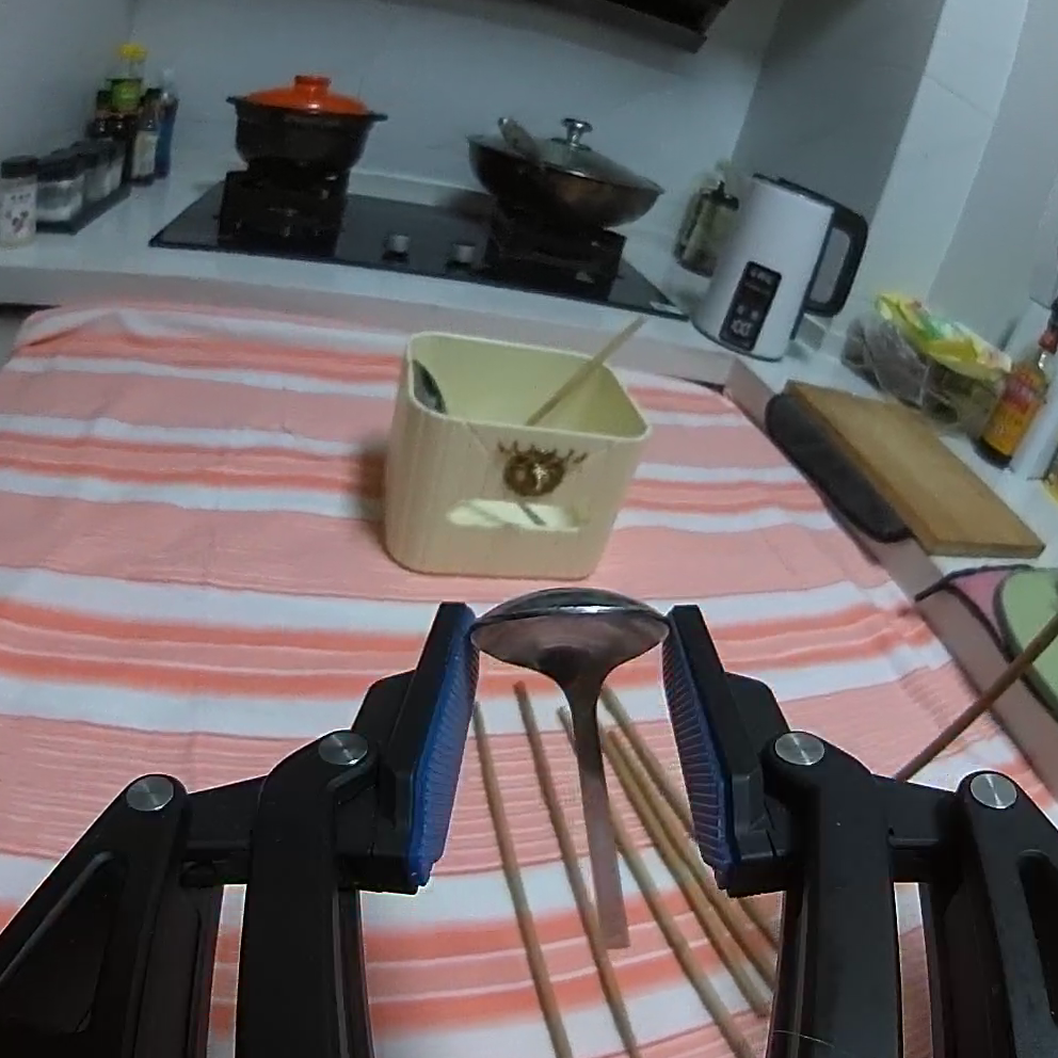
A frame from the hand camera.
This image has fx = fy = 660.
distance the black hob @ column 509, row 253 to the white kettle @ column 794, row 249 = 0.423 m
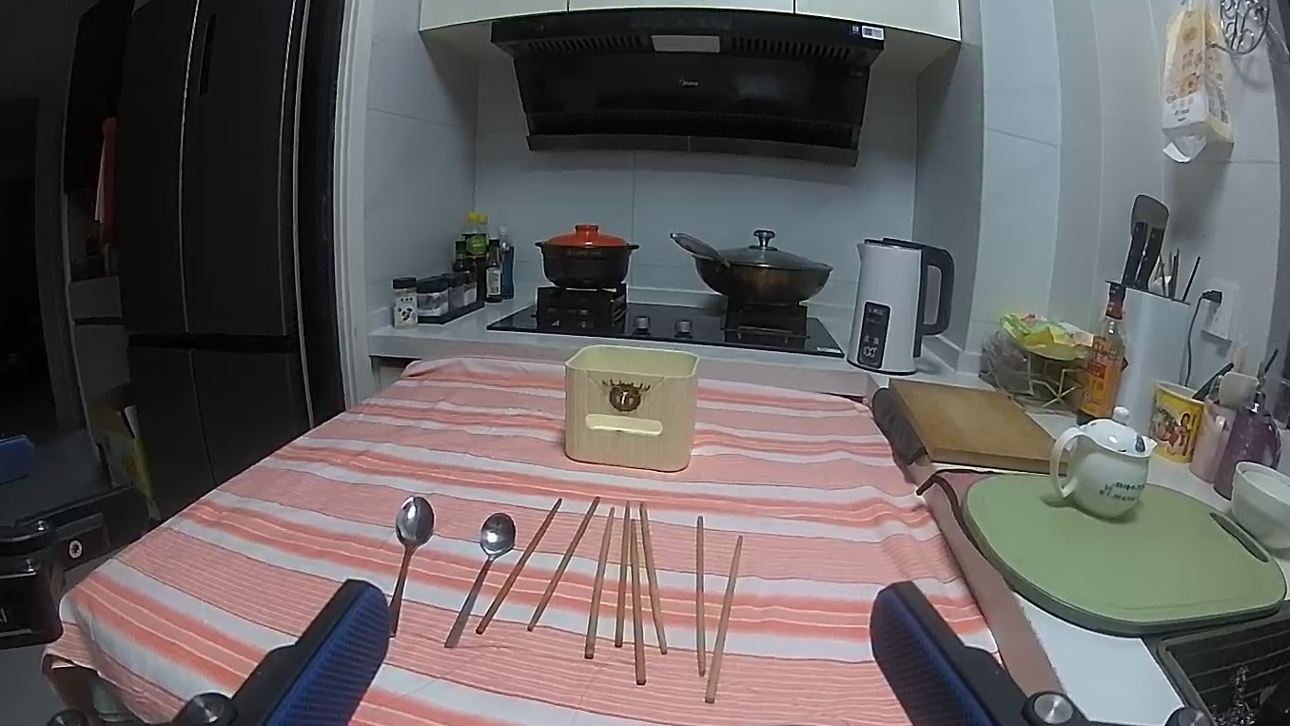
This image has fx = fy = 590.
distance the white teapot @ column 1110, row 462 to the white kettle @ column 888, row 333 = 0.586 m
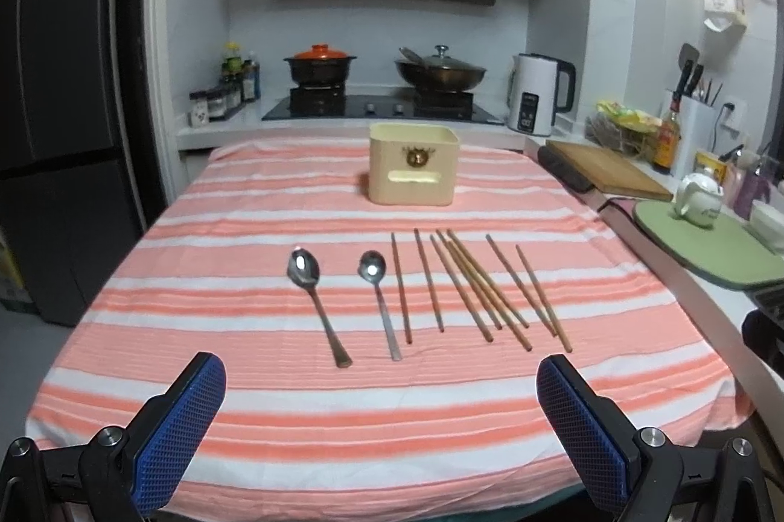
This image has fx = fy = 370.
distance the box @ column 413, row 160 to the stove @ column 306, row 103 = 0.678 m
